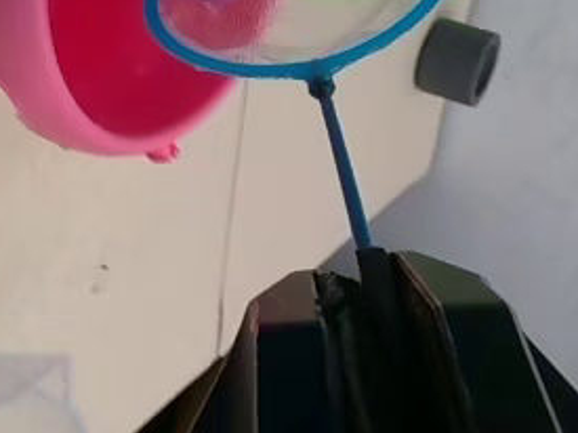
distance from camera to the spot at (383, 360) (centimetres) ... 7.5
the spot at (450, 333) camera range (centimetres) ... 6.9
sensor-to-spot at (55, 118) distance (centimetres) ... 19.9
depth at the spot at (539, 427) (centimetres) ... 6.3
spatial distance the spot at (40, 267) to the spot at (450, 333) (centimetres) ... 32.1
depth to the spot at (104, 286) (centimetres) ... 41.6
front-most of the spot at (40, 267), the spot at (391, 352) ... spot at (391, 352)
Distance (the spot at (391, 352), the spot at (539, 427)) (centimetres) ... 1.7
